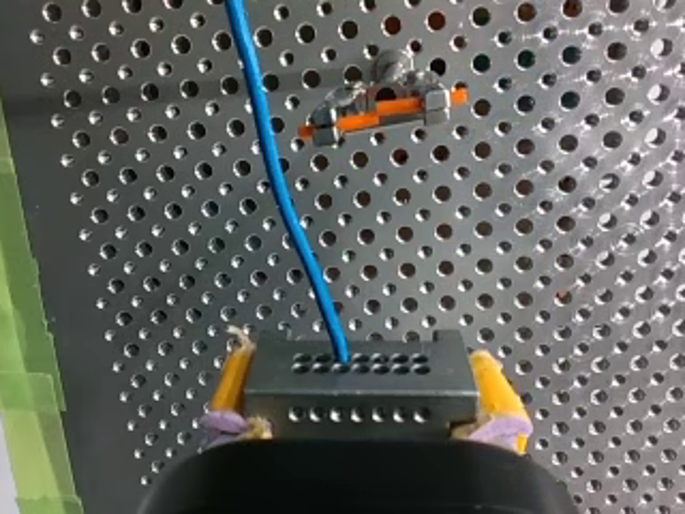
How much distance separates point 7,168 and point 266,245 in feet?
0.461

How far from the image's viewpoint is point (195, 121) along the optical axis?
12.75 inches

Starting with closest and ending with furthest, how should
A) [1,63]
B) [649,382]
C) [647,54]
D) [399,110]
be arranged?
[399,110]
[647,54]
[1,63]
[649,382]

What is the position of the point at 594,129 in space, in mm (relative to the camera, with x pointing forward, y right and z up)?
(306, 119, 60)

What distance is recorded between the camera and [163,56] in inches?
12.42

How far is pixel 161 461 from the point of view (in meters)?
0.397

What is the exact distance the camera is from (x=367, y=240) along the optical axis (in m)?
0.341

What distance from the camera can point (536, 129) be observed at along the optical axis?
30.8cm

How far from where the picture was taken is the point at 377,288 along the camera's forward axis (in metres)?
0.343

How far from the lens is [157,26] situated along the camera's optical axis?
0.313 meters

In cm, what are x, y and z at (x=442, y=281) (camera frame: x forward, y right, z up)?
(33.9, 5.3, -1.3)

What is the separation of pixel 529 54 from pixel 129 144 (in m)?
0.200

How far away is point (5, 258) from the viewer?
1.183ft

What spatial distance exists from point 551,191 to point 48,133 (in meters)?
0.255

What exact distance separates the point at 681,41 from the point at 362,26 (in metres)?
0.143

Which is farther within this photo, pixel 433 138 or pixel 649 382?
pixel 649 382

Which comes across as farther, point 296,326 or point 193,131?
point 296,326

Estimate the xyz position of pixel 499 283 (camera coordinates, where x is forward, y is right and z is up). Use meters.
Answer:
(0.340, 0.083, -0.014)

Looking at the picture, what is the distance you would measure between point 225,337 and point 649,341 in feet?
0.753

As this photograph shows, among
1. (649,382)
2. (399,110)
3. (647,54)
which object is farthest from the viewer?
(649,382)

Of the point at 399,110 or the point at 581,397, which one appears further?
the point at 581,397

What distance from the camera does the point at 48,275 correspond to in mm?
361

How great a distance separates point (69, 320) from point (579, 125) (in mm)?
291
